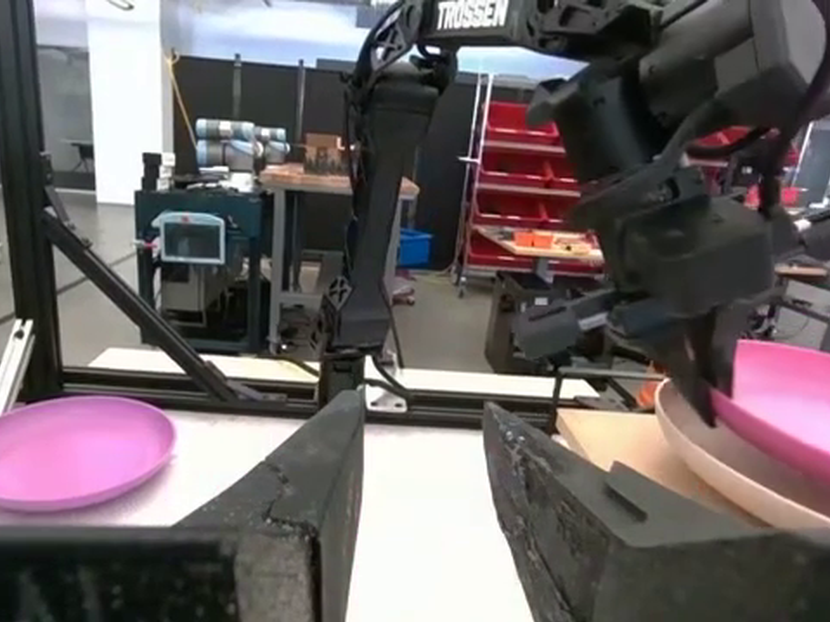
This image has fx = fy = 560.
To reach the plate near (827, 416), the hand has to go right.
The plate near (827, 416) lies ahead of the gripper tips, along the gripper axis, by 0.242 m.
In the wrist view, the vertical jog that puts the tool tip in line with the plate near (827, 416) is 0.146 m down.
